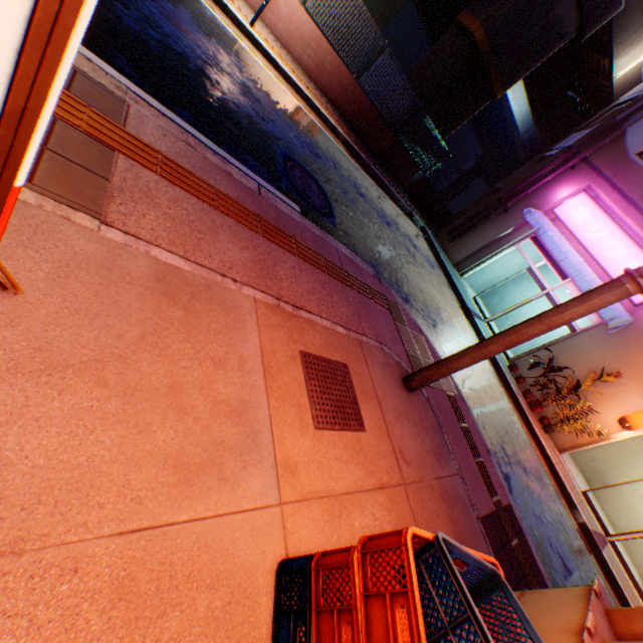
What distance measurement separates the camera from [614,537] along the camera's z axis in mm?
9195

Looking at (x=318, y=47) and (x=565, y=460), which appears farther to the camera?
(x=565, y=460)

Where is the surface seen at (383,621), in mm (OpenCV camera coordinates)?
(231, 1121, 1202)

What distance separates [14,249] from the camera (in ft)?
4.79

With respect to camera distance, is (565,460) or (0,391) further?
(565,460)

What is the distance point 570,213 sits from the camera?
11914mm

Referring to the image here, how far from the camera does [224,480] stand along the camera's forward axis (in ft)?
5.45

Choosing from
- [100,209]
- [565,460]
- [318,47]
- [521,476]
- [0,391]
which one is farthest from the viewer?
[565,460]

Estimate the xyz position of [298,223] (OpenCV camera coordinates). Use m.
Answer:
(-0.28, -1.22, 3.99)

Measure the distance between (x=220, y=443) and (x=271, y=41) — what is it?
1069 cm

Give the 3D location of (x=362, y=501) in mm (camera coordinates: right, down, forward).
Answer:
(298, 1322, 2357)

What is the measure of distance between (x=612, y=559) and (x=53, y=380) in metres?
12.8

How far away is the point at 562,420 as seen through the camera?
10.2 metres

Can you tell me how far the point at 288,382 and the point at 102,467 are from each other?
128 cm

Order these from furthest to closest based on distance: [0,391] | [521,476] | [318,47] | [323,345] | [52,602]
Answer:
[318,47] → [521,476] → [323,345] → [0,391] → [52,602]

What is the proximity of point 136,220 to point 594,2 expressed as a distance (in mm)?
17558

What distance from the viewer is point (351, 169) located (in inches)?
362

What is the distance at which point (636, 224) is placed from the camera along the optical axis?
10492 millimetres

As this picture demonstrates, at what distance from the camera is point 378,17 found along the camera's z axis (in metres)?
19.7

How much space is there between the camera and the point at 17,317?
1341mm

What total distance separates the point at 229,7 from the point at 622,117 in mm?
13280

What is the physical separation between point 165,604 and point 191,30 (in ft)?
23.2

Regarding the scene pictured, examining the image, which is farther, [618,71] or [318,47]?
[618,71]
